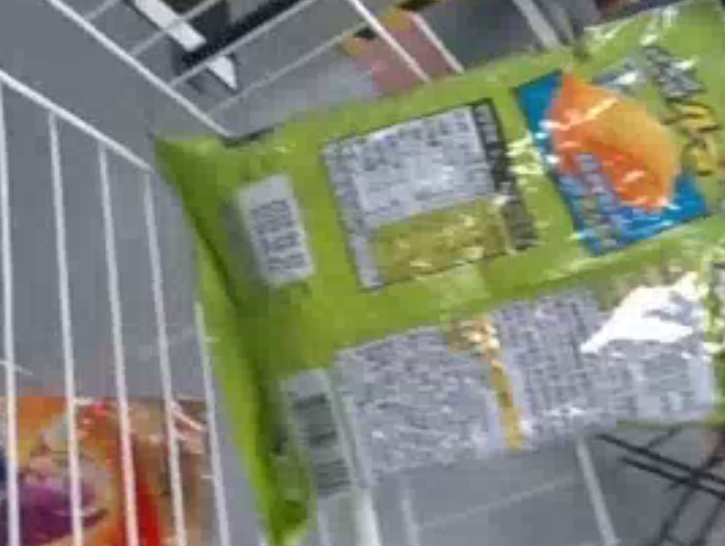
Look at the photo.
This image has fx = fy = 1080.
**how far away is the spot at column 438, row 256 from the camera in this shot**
Around 38.0 centimeters

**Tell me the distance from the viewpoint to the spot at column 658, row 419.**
Around 37.7 centimeters

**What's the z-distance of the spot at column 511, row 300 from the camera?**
Around 37.8 centimeters

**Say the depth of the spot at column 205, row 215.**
Around 39.8 centimeters

